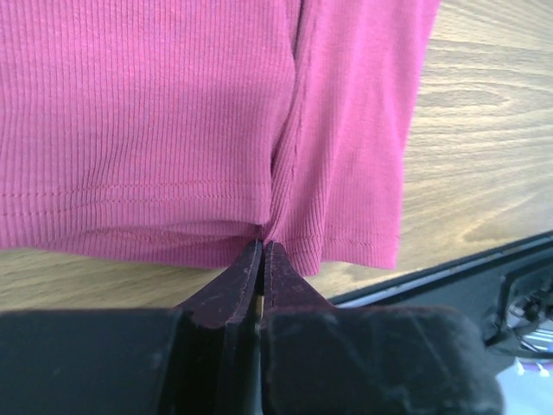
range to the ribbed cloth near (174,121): 12 cm.
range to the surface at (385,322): 3 cm.
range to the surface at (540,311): 32 cm.
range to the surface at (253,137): 14 cm.
